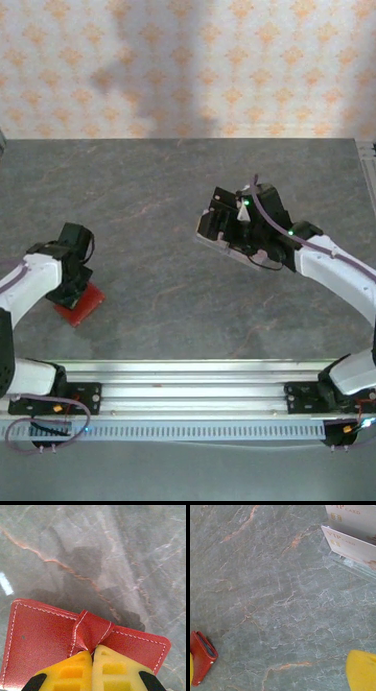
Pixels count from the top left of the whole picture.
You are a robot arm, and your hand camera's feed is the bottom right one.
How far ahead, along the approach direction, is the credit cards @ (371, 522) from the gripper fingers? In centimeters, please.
~9.8 cm
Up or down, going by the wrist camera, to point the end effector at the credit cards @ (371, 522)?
up
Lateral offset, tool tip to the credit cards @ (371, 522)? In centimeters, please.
right 8.6 cm
